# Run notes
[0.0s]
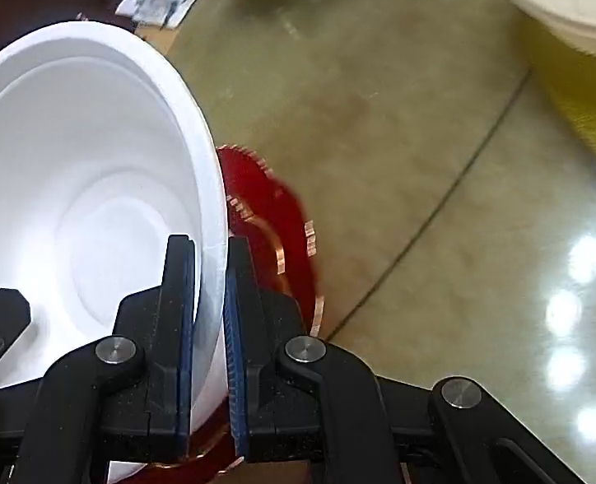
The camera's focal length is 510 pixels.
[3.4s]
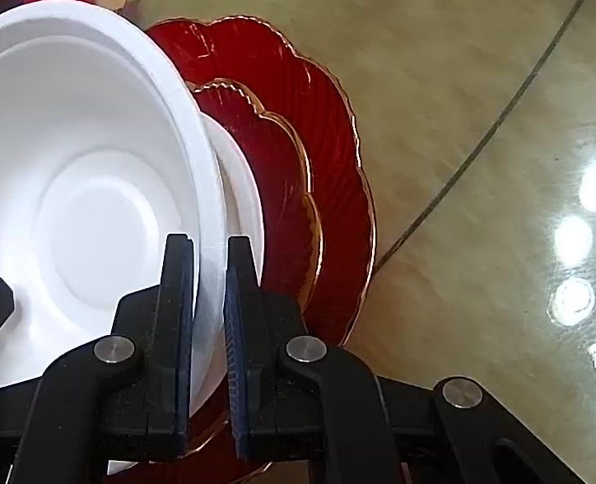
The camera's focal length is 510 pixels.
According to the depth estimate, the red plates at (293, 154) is 0.17 m from the camera.
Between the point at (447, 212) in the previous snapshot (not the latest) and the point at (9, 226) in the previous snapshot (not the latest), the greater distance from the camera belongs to the point at (447, 212) in the previous snapshot (not the latest).
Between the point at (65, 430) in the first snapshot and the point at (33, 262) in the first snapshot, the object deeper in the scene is the point at (33, 262) in the first snapshot.
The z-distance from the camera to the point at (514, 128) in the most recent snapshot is 0.20 m.
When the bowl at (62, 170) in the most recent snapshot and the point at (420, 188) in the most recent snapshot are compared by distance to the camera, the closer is the bowl at (62, 170) in the most recent snapshot.
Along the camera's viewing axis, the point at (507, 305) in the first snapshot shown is 0.25 m out.
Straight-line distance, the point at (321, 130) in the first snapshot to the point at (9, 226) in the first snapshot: 0.22 m.
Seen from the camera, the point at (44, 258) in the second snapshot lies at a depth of 0.19 m.
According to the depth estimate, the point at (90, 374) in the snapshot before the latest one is 0.07 m from the camera.
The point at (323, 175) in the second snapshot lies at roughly 0.16 m from the camera.
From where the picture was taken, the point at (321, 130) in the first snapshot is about 0.35 m away.
